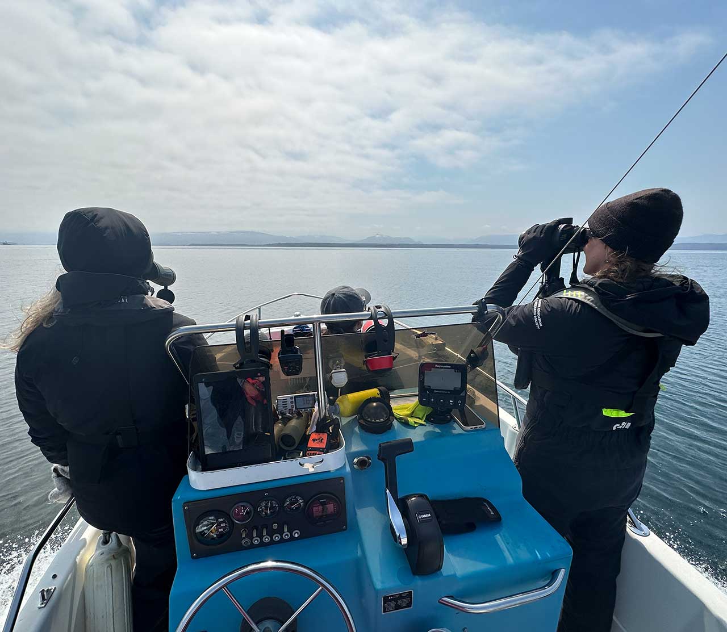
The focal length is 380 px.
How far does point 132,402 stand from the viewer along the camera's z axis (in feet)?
5.16

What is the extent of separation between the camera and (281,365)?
61.9 inches

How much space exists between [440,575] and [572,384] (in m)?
0.95

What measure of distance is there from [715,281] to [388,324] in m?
27.3

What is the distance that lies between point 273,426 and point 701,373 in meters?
9.66

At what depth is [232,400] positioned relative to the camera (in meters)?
1.38

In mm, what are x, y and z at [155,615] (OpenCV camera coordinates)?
(-1017, 1470, 1854)

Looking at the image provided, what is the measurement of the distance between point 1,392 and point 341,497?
28.4 feet

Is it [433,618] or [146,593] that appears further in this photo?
[146,593]

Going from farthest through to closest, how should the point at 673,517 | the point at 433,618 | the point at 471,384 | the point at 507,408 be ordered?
the point at 507,408, the point at 673,517, the point at 471,384, the point at 433,618

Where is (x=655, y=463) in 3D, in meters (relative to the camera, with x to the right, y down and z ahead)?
(3.91, 1.98, 5.06)

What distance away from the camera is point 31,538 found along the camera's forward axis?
161 inches

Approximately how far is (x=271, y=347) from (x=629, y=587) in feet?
7.12

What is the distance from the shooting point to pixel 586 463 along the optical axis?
1.66 m

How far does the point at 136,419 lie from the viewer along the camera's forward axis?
1600 mm

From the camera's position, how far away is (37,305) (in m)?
1.61

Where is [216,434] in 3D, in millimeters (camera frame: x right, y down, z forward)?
(-537, 430, 1378)

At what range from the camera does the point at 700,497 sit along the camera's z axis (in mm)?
4441

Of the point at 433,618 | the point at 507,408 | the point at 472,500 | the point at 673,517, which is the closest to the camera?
the point at 433,618

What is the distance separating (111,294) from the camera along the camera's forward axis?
60.1 inches

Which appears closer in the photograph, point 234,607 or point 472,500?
point 234,607

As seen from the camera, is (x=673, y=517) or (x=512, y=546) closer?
(x=512, y=546)

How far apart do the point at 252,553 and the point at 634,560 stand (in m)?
1.87
